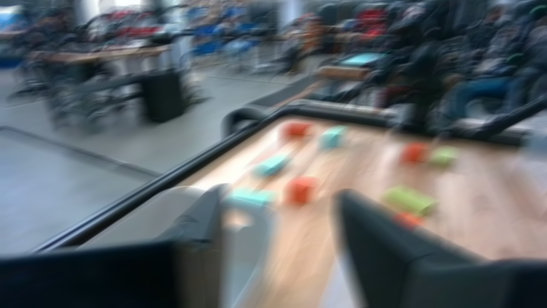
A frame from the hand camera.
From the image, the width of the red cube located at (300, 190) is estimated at 3.6 cm.
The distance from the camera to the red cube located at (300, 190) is 41.3 cm.
